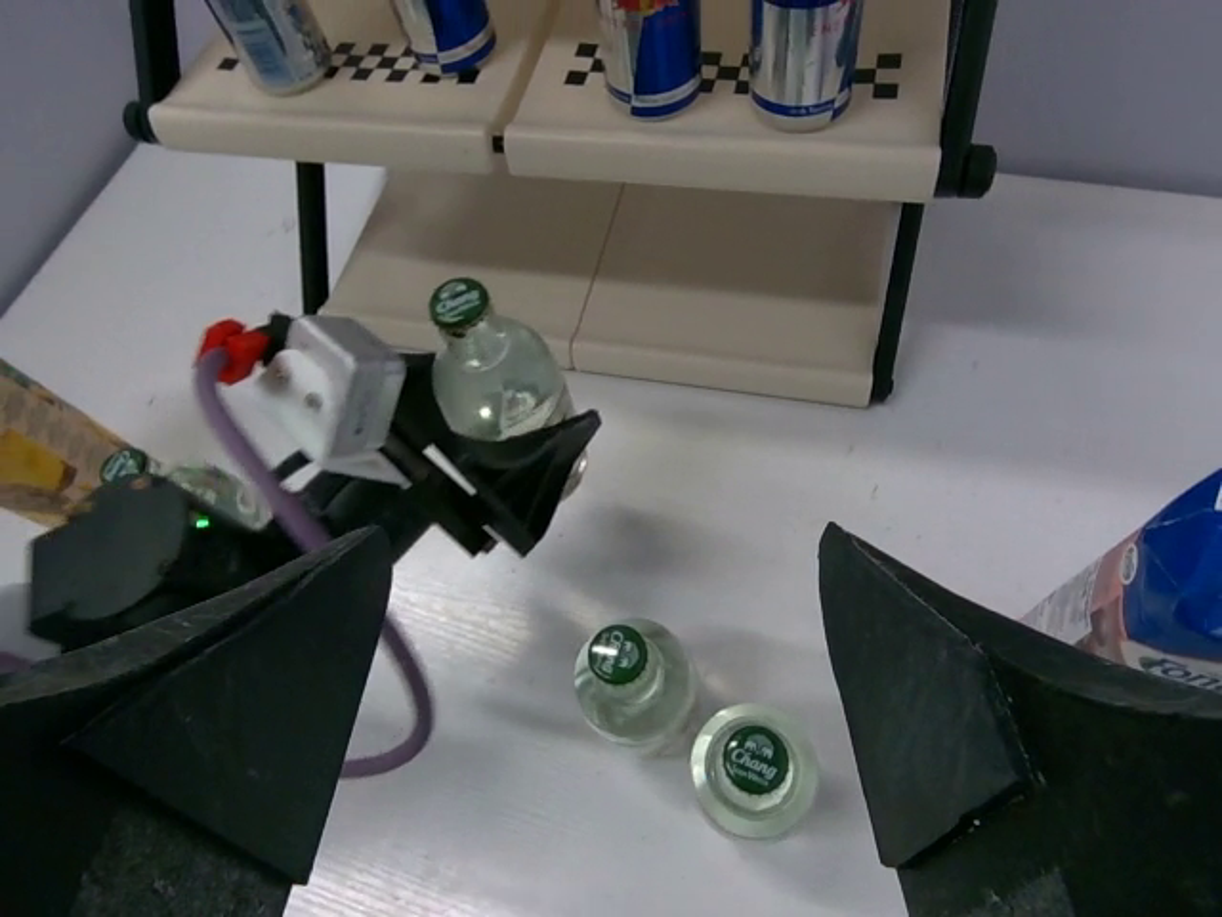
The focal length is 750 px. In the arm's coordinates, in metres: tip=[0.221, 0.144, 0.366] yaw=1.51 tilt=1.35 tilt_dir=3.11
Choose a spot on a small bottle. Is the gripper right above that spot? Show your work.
Small bottle: pixel (634, 677)
Spot straight below the gripper: (705, 748)
Gap right in the image: about -0.022 m
Gap up in the image: about 0.012 m
Image right, in the arm's axes = (cos(yaw), sin(yaw)) = (cos(1.51), sin(1.51)) = (0.061, 0.998)
Image up, in the arm's axes = (-sin(yaw), cos(yaw)) = (-0.998, 0.061)
Move = gap right * image right + gap up * image up = -0.022 * (0.061, 0.998) + 0.012 * (-0.998, 0.061) = (-0.013, -0.021) m
New position = tip + move = (0.221, 0.144) + (-0.013, -0.021) = (0.208, 0.123) m
Distance to move = sqrt((-0.013)^2 + (-0.021)^2) = 0.025 m
Lined up (within 0.02 m)? 0.025 >= 0.02, so no
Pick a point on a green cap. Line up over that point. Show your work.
Green cap: pixel (753, 759)
Spot straight below the gripper: (705, 748)
Gap right in the image: about 0.028 m
Gap up in the image: about -0.022 m
Image right, in the arm's axes = (cos(yaw), sin(yaw)) = (cos(1.51), sin(1.51)) = (0.061, 0.998)
Image up, in the arm's axes = (-sin(yaw), cos(yaw)) = (-0.998, 0.061)
Move = gap right * image right + gap up * image up = 0.028 * (0.061, 0.998) + (-0.022) * (-0.998, 0.061) = (0.024, 0.027) m
New position = tip + move = (0.221, 0.144) + (0.024, 0.027) = (0.245, 0.171) m
Distance to move = sqrt(0.024^2 + 0.027^2) = 0.036 m
Lined up before moving (within 0.02 m)? 0.036 >= 0.02, so no
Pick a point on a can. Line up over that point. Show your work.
Can: pixel (652, 37)
Spot straight below the gripper: (705, 748)
Gap right in the image: about 0.001 m
Gap up in the image: about 0.293 m
Image right, in the arm's axes = (cos(yaw), sin(yaw)) = (cos(1.51), sin(1.51)) = (0.061, 0.998)
Image up, in the arm's axes = (-sin(yaw), cos(yaw)) = (-0.998, 0.061)
Move = gap right * image right + gap up * image up = 0.001 * (0.061, 0.998) + 0.293 * (-0.998, 0.061) = (-0.292, 0.019) m
New position = tip + move = (0.221, 0.144) + (-0.292, 0.019) = (-0.071, 0.163) m
Distance to move = sqrt((-0.292)^2 + 0.019^2) = 0.293 m
Lined up before moving (within 0.02 m)? 0.293 >= 0.02, so no
